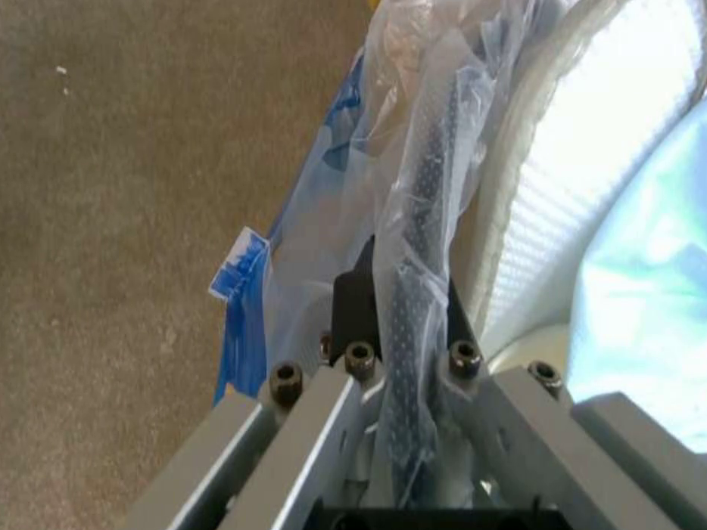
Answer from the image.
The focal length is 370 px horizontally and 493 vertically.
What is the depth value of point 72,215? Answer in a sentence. The estimated depth of point 72,215 from the camera is 17.4 in.
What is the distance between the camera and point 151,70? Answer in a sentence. Point 151,70 appears at a camera distance of 20.3 in.
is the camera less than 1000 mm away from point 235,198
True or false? true
